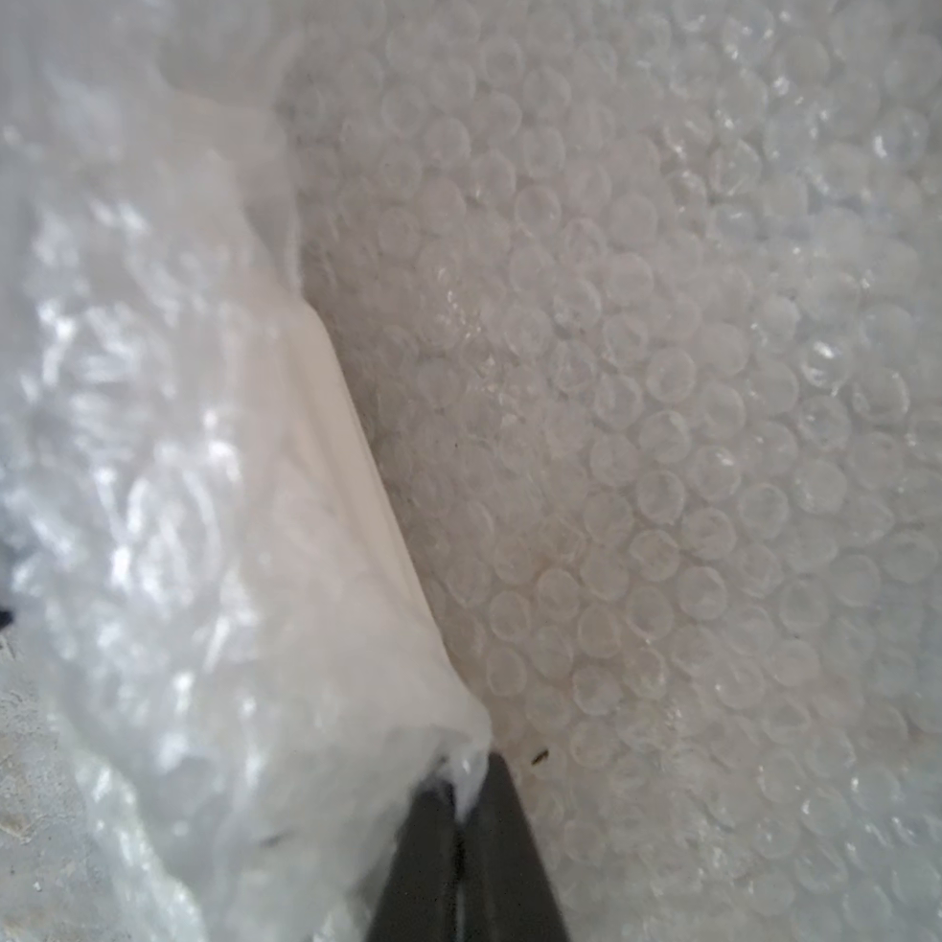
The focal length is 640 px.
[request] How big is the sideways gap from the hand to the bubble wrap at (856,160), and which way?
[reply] 7.5 centimetres to the right
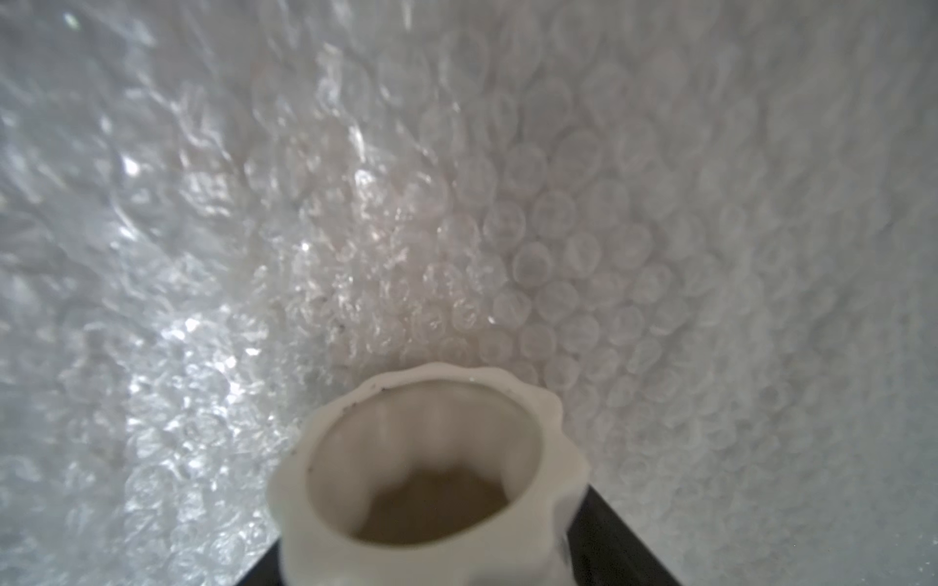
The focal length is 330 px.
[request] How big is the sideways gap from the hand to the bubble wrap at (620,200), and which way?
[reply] 3.9 centimetres to the right
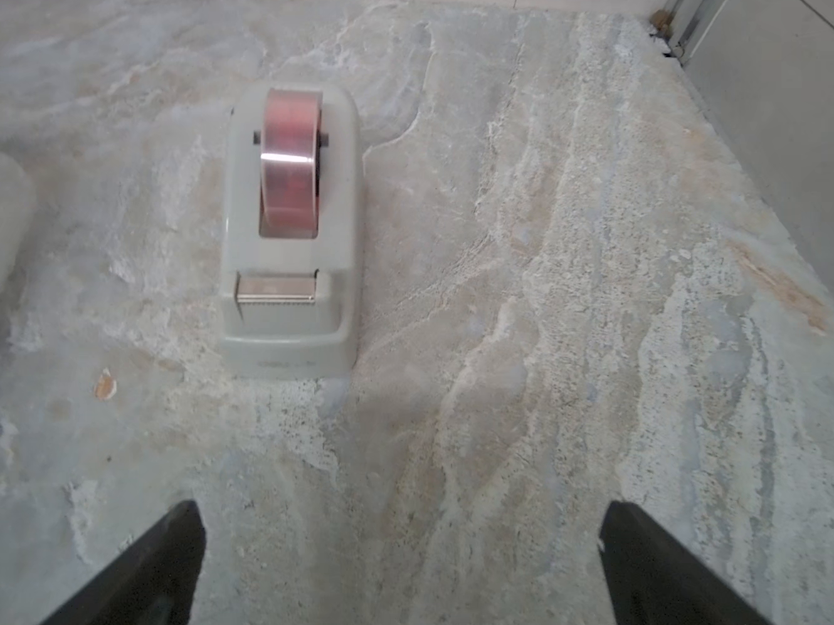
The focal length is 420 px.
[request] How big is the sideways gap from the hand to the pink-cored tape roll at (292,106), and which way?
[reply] 4.5 centimetres to the left
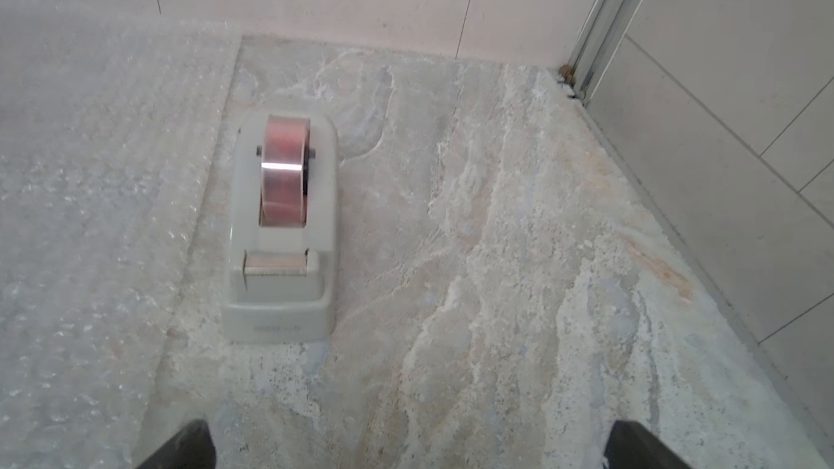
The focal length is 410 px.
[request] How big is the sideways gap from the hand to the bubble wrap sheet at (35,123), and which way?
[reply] 24.8 centimetres to the left
